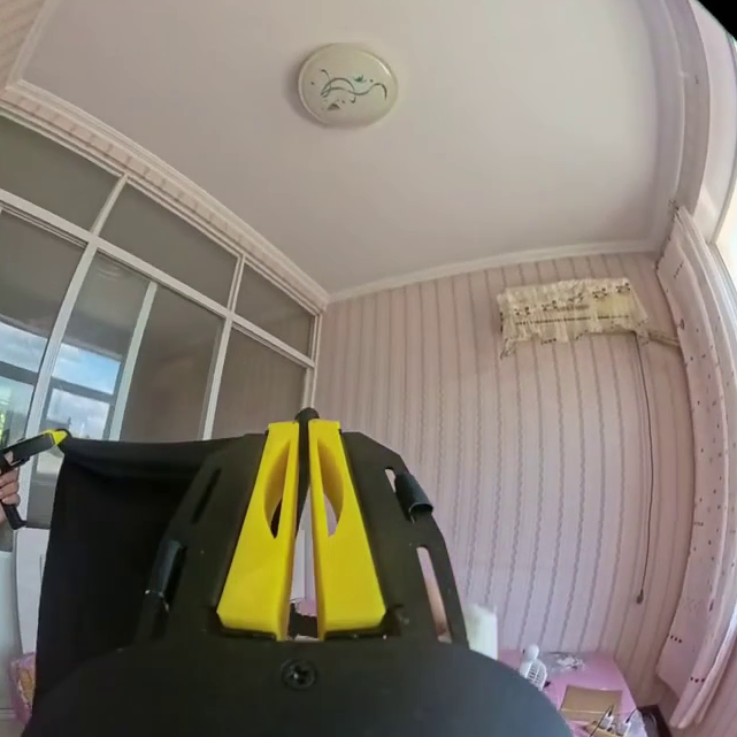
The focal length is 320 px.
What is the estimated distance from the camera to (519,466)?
2075 mm

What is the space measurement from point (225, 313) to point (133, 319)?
2.345 feet

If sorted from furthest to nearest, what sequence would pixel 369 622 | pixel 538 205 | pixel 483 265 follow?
pixel 483 265 > pixel 538 205 > pixel 369 622

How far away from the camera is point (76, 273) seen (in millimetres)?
1360

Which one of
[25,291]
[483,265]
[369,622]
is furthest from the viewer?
[483,265]

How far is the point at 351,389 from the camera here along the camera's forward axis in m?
2.88

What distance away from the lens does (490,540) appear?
198.3 centimetres

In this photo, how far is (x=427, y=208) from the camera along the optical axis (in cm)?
228.7

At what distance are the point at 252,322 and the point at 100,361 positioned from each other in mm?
1265

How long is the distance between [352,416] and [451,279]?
1.48 meters

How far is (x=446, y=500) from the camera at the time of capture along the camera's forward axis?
87.27 inches

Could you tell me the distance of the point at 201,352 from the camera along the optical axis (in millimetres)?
2117

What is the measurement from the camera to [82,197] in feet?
4.52

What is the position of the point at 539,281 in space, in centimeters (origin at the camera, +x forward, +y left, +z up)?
(243.8, -139.1, 72.5)

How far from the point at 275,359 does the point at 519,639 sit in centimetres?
293.5

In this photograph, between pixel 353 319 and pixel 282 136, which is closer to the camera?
pixel 282 136

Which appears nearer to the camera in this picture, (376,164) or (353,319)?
(376,164)

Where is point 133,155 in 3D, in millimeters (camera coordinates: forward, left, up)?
(1590, 1485, 1563)

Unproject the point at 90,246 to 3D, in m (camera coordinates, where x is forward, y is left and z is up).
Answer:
(1.428, 1.626, 0.836)

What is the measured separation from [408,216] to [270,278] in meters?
1.29

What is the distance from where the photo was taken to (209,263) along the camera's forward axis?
2.24m

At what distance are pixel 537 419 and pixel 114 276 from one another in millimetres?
2951
